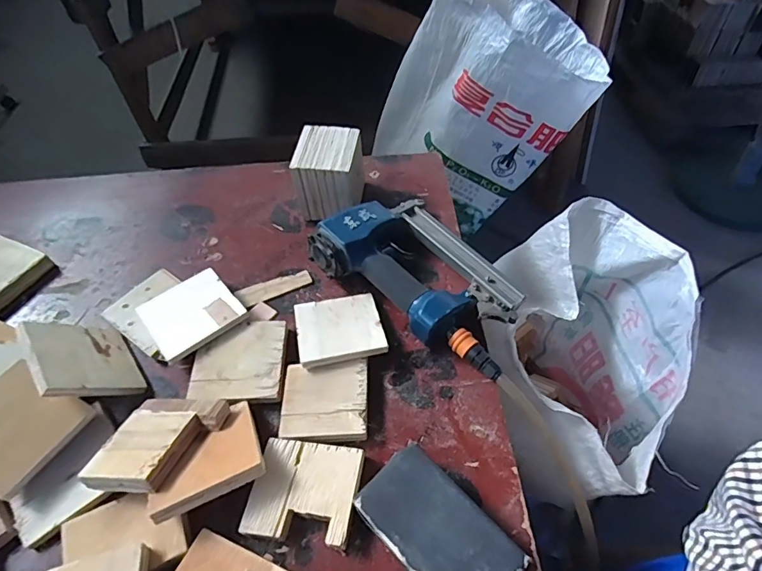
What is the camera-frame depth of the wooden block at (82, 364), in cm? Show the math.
Opposite edges: (17, 328), (146, 389)
Real span parallel to the image plane ~ 14.1 cm
Span in the image = sqrt((146 - 17)**2 + (389 - 328)**2) = 143 px
Focal length ~ 470 px
Distance from the camera = focal length * real span / span in the image = 470 * 14.1 / 143 = 46.3 cm
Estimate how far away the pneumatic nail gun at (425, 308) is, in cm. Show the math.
Opposite edges: (308, 237), (500, 376)
Real span parallel to the image plane ~ 28.5 cm
Span in the image = sqrt((500 - 308)**2 + (376 - 237)**2) = 237 px
Distance from the camera = focal length * real span / span in the image = 470 * 28.5 / 237 = 56.5 cm
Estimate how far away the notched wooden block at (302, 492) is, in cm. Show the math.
Opposite edges: (253, 484), (353, 499)
Real span parallel to the image plane ~ 9.2 cm
Span in the image = sqrt((353 - 253)**2 + (499 - 484)**2) = 101 px
Distance from the camera = focal length * real span / span in the image = 470 * 9.2 / 101 = 42.8 cm
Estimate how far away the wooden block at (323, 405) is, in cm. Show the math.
Opposite edges: (281, 401), (367, 401)
Real span parallel to the image plane ~ 8.7 cm
Span in the image = 367 - 281 = 86 px
Distance from the camera = focal length * real span / span in the image = 470 * 8.7 / 86 = 47.5 cm
